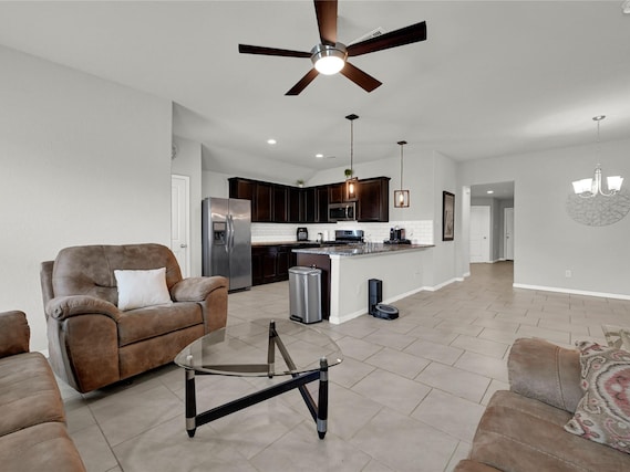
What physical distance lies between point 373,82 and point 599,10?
159cm

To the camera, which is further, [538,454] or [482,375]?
[482,375]

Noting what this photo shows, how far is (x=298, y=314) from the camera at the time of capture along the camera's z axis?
3.71 metres

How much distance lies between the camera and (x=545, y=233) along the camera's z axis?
579 cm

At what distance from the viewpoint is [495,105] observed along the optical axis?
12.2 feet

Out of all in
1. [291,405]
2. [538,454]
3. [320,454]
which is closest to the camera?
[538,454]

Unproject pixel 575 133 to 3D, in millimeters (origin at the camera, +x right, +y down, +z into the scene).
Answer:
(4081, -1623, 4768)

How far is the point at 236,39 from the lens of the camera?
2.33 meters

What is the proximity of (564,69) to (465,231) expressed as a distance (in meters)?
4.79

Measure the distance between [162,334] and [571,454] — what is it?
2.38 meters

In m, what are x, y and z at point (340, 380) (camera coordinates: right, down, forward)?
(0.19, 1.14, 2.26)

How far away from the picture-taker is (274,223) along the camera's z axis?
7.16 metres

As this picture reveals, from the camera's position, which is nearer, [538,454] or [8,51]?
[538,454]

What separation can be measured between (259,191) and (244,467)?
18.4 feet

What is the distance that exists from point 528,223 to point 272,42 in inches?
235

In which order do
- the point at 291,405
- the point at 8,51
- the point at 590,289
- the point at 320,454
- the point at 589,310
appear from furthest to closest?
the point at 590,289, the point at 589,310, the point at 8,51, the point at 291,405, the point at 320,454

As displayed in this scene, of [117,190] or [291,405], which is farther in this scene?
[117,190]

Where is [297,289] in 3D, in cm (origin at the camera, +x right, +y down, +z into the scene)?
(-24, 69, 370)

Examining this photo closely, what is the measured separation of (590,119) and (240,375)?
5.51 m

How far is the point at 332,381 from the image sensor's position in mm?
2241

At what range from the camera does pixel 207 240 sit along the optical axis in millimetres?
5055

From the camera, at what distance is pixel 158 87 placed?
3.08 m

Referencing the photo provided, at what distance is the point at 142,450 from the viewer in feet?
4.86
